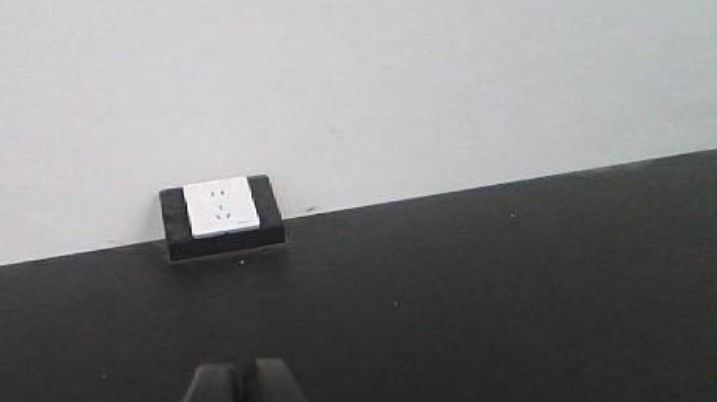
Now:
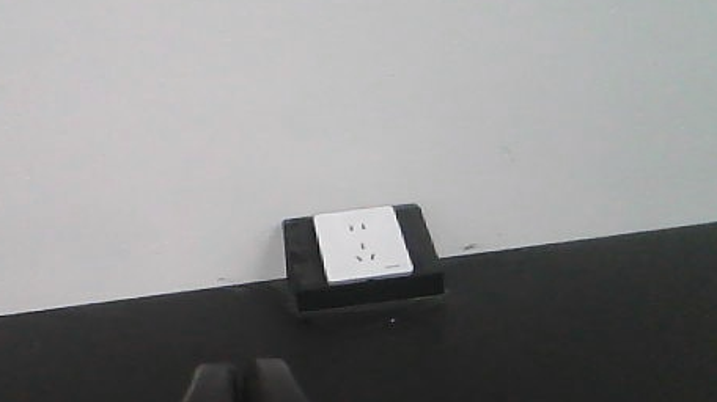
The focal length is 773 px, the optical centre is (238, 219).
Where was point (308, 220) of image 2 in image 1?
[179, 190]
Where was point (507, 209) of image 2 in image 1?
[338, 178]
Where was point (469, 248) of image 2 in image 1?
[310, 210]
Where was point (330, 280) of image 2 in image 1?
[195, 234]
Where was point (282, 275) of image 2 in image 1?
[161, 237]
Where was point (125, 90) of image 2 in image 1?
[23, 87]
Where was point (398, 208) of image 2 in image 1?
[251, 178]
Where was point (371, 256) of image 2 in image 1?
[228, 215]
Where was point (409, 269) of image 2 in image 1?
[257, 223]
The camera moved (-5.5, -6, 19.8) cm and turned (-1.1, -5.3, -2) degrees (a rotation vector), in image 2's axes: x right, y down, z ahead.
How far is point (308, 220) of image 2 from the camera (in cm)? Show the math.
Match in image 1: (179, 190)
Lens distortion: small
Without the rotation = (179, 190) rotated by (1.1, 5.3, 2) degrees = (252, 174)
Parallax in x = 252 − 308 = -56 px
Pixels from centre = 252 − 238 = 14 px
Depth = (focal length × move right − pixels from centre × move ahead) / parallax = (773 × (-5.5) − 14 × 19.8) / (-56) = (-4251.5 − 277.2) / (-56) = -4528.7 / (-56) = 80.9 cm
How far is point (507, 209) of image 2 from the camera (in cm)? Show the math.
Match in image 1: (338, 178)
Lens distortion: small
Without the rotation = (338, 178) rotated by (1.1, 5.3, 2) degrees = (414, 167)
Parallax in x = 414 − 507 = -93 px
Pixels from centre = 414 − 238 = 176 px
Depth = (focal length × move right − pixels from centre × move ahead) / parallax = (773 × (-5.5) − 176 × 19.8) / (-93) = (-4251.5 − 3484.8) / (-93) = -7736.3 / (-93) = 83.2 cm
